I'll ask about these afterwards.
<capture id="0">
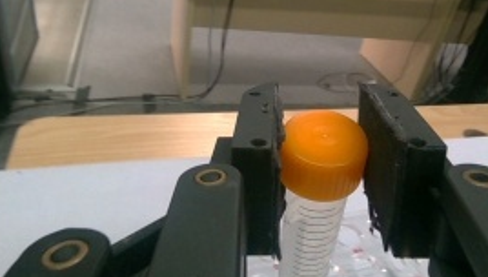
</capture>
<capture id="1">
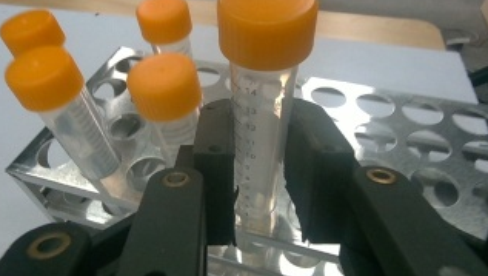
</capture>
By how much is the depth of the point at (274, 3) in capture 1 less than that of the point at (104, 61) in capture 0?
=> 183 cm.
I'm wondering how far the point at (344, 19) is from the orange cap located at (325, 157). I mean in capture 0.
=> 164 cm.
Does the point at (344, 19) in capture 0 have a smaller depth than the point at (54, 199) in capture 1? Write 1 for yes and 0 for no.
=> 0
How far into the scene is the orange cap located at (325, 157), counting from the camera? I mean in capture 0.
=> 9 cm.
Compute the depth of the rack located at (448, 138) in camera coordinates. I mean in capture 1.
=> 16 cm.
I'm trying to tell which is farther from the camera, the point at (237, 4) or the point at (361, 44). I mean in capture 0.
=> The point at (361, 44).
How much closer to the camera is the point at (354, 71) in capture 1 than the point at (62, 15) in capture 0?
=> 193 cm.
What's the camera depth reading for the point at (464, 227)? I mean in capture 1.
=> 11 cm.
